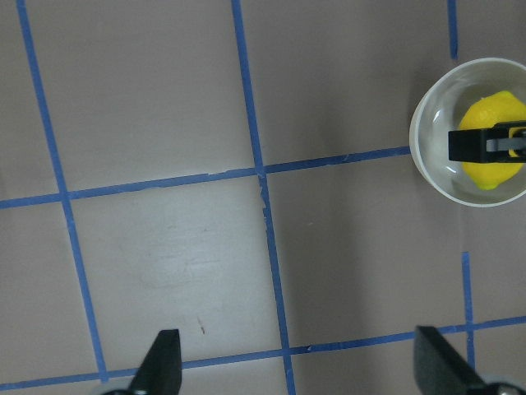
The arm brings its fingertips to the bowl seen at (477,78) by translating the gripper 23 cm to the right, 16 cm up and 29 cm forward.
Relative to the jaws, the side-to-side position of the lemon seen at (499,107) is 23 cm to the right.
